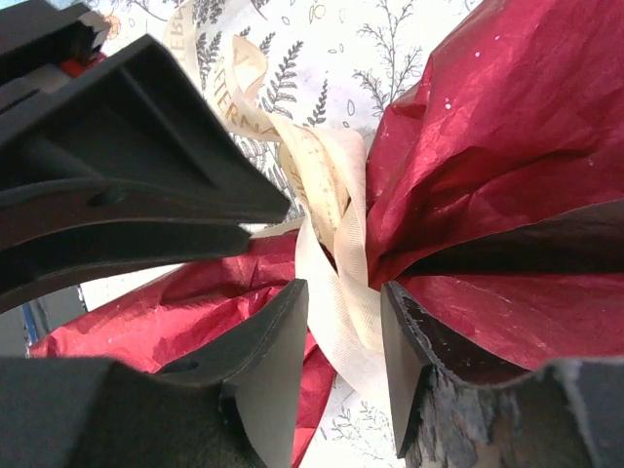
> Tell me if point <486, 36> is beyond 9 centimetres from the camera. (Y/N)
Y
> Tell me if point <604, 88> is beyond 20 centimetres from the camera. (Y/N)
N
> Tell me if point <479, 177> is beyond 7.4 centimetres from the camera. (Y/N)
Y
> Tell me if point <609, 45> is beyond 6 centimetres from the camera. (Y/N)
Y
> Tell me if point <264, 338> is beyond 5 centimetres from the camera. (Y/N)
Y
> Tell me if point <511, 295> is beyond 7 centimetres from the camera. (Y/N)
Y
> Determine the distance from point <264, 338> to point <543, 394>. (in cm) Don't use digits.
seven centimetres
